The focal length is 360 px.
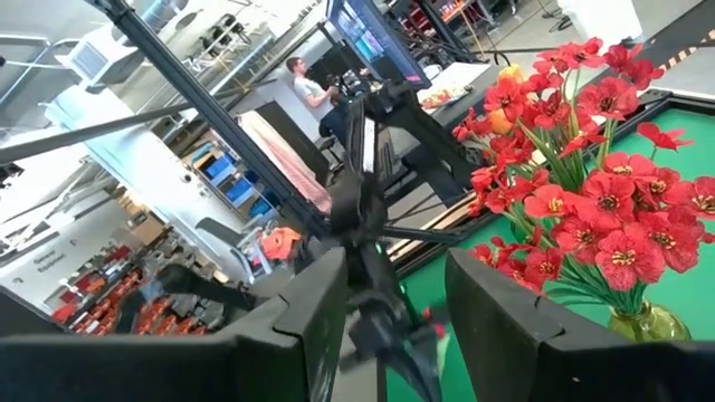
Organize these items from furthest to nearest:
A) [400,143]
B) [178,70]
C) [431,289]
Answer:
[400,143] > [431,289] > [178,70]

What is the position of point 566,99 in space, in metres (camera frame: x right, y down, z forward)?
(0.165, -0.085, 0.290)

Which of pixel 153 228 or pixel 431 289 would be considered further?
pixel 153 228

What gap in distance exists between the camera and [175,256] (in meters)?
4.28

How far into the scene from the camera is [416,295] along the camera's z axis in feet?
2.73

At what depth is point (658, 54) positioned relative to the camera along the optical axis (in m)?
2.82

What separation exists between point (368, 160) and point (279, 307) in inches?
17.69

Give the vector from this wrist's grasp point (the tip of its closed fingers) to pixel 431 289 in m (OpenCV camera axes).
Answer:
(0.145, 0.169, 0.698)

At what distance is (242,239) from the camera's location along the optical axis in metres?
3.08

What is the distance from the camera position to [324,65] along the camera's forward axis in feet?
17.03

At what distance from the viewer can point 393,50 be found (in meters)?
1.08

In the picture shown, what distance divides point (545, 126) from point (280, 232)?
3143mm

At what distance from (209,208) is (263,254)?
6.162 ft

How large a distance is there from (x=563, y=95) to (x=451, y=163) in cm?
44.3

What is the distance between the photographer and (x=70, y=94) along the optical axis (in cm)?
348.1

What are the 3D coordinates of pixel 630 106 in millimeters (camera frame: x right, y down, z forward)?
(175, -64, 235)

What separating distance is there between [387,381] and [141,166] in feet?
14.45

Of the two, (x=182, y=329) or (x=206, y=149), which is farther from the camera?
(x=206, y=149)

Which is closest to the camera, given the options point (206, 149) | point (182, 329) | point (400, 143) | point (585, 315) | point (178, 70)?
point (585, 315)

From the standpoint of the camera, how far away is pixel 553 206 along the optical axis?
25.3cm

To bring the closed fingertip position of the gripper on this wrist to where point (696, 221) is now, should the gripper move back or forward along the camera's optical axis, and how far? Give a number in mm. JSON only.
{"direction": "forward", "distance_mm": 104}

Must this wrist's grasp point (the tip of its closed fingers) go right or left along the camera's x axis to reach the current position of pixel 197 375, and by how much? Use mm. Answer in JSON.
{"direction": "left", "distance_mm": 27}

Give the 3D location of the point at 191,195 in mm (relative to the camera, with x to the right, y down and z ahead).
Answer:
(-2084, -114, 4453)

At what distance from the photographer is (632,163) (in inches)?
9.26

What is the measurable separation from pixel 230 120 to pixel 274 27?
5.09 metres

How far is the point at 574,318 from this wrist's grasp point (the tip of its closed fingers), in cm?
5.2

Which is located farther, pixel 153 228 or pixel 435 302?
pixel 153 228
